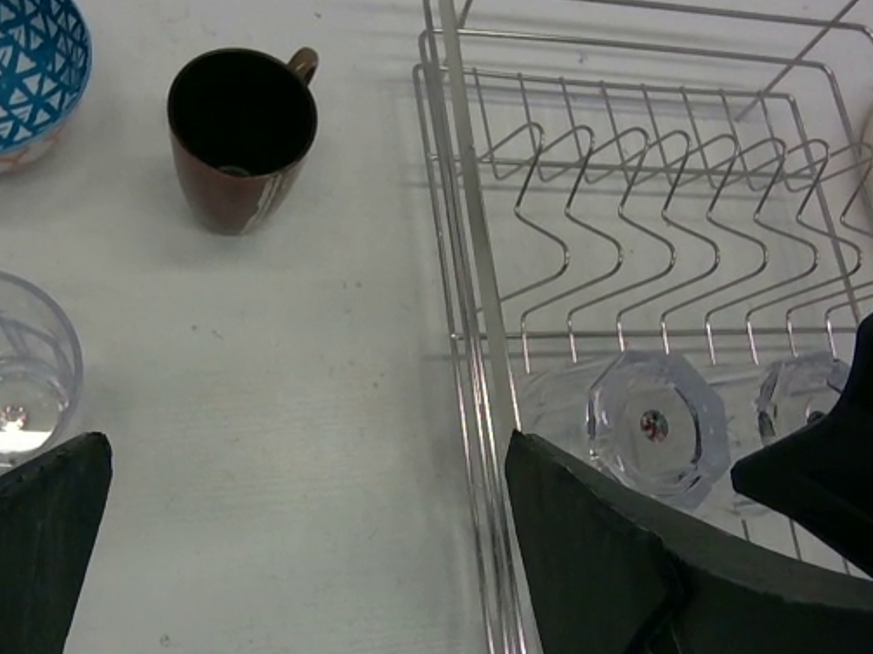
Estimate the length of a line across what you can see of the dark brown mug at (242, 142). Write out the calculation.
Actual size ≈ 8.9 cm
Opposite edges: (242, 49), (242, 233)
Size in the image = 233 - 49 = 184 px
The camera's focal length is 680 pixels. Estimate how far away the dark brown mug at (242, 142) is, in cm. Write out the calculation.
Depth = focal length × actual size / size in the image = 680 × 8.9 / 184 = 32.9 cm
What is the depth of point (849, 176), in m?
0.486
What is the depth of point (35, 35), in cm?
35.0
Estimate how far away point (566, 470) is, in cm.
11.9
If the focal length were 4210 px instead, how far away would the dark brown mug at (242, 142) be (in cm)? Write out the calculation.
Depth = focal length × actual size / size in the image = 4210 × 8.9 / 184 = 203.6 cm
